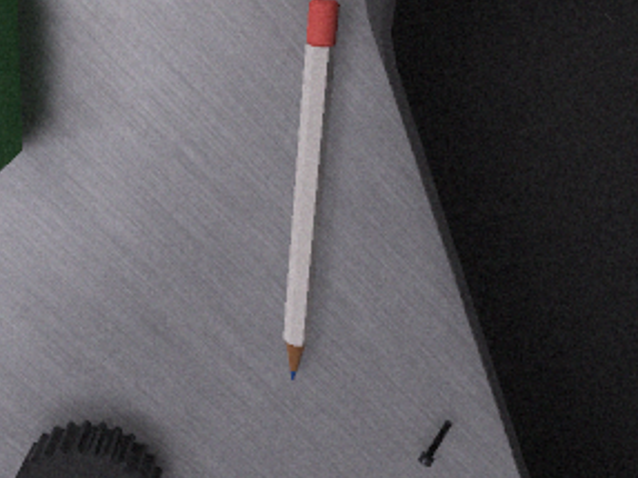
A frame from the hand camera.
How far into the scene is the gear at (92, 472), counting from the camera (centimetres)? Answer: 31.3
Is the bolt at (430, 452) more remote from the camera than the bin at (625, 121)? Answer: Yes
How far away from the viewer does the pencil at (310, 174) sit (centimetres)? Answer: 28.2
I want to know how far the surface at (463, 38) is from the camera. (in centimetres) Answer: 27.2
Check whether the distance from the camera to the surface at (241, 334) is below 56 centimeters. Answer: Yes
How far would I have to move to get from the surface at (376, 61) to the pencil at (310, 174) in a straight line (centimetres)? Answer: 4.1
